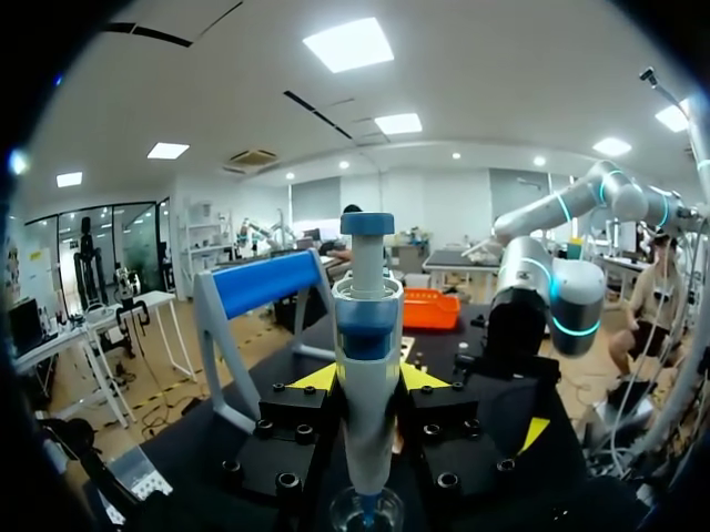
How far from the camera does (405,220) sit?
544.1 cm

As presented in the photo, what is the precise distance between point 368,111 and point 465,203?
3359 millimetres

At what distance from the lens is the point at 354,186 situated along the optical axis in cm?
570.6

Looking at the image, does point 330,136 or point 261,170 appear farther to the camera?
point 261,170

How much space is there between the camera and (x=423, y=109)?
95.45 inches

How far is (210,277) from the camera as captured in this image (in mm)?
259

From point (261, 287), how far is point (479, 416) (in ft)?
1.39

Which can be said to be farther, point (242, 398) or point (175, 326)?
point (175, 326)

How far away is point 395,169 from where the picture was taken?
5288 mm

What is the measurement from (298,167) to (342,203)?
1.62 meters

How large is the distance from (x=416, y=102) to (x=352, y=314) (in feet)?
10.24

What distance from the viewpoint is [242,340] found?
224.6 cm

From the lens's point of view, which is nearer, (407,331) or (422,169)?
(407,331)

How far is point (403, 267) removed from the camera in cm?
425.2

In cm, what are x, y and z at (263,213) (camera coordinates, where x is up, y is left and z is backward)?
(164.7, 268.2, -569.9)

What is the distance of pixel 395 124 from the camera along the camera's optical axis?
9.407ft

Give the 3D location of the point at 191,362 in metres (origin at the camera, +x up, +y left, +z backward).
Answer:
(-0.840, 1.655, -1.686)
